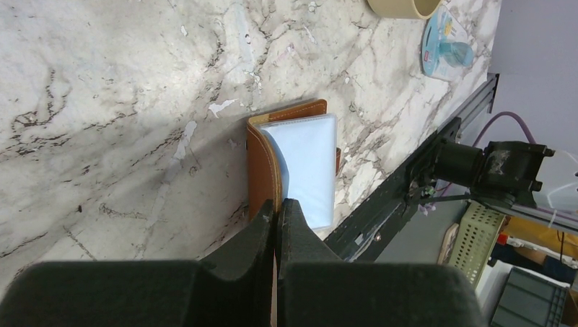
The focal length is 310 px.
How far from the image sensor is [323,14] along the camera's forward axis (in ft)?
0.74

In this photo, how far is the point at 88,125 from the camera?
136 millimetres

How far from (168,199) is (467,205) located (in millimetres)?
849

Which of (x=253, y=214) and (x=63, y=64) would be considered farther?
(x=253, y=214)

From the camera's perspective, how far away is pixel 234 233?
0.729 feet

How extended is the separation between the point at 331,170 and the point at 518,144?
32.9 centimetres

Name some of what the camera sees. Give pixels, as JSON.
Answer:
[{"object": "holder", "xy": [264, 159]}]

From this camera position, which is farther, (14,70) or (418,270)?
(14,70)

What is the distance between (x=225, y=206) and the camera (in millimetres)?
208

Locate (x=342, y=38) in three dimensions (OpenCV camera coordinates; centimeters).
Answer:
(4.3, -9.9, 24.8)

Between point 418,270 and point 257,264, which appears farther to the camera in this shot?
point 257,264

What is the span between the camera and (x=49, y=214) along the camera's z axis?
13.5 cm

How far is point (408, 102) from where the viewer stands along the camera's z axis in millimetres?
377

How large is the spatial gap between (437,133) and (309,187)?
0.35 m

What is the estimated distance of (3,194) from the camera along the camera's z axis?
122mm

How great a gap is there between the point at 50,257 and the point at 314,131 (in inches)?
6.18

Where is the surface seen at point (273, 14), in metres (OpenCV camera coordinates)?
(-0.010, -0.091, 0.191)

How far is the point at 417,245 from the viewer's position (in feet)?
1.93
